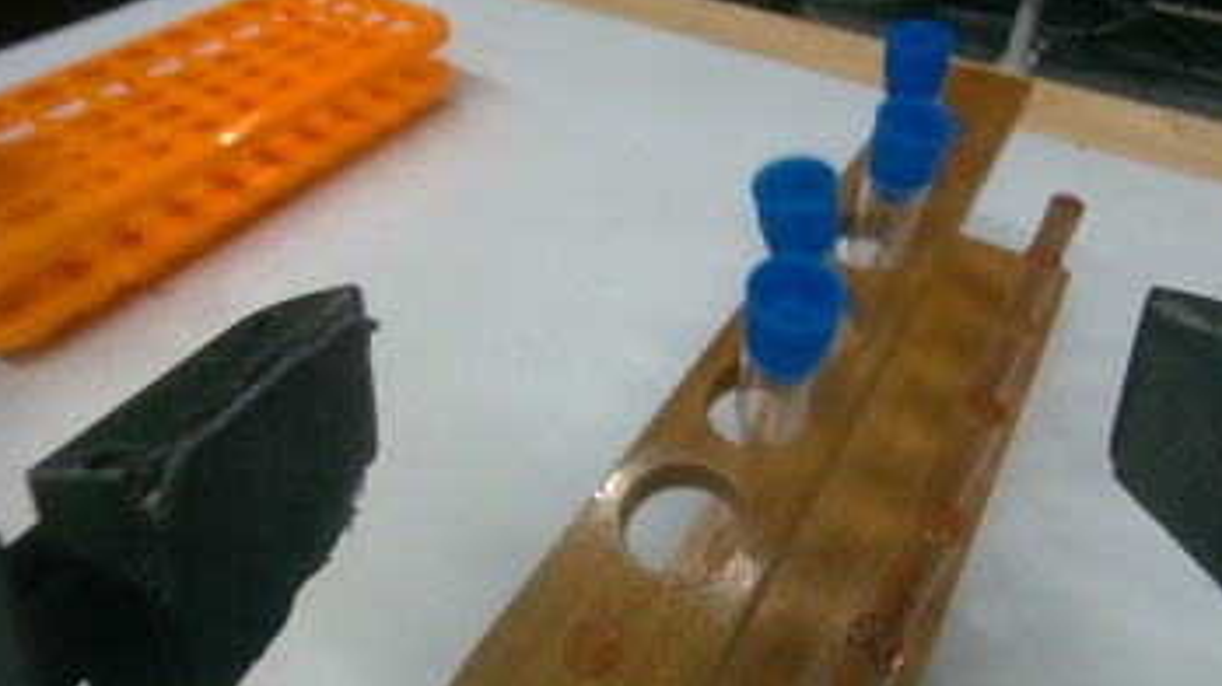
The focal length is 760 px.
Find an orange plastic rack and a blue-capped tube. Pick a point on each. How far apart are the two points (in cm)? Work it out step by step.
Orange plastic rack: pixel (96, 173), depth ~ 29.6 cm
Blue-capped tube: pixel (796, 288), depth ~ 12.7 cm
Difference across the image ~ 24.8 cm
Depth difference = 29.6 - 12.7 = 16.9 cm
Straight-line distance = sqrt(difference across the image**2 + depth difference**2) = sqrt(24.8**2 + 16.9**2) = 30.0 cm
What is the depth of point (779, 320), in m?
0.125
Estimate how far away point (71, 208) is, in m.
0.278
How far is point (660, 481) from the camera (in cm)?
14.6
